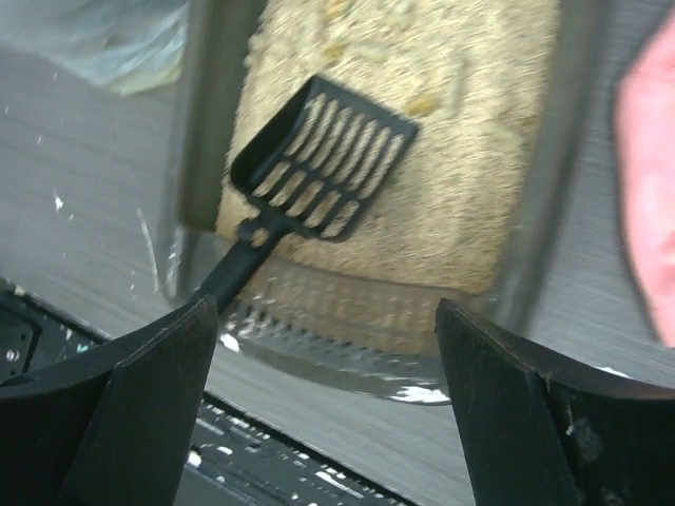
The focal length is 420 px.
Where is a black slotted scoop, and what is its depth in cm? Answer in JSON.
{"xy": [317, 163], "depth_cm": 31.8}
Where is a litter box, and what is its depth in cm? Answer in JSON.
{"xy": [381, 353], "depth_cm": 24.8}
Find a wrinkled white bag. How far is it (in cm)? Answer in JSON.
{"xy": [122, 44], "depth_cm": 31.9}
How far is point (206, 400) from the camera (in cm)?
36.9
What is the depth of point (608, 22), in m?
0.283
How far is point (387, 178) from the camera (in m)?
0.308
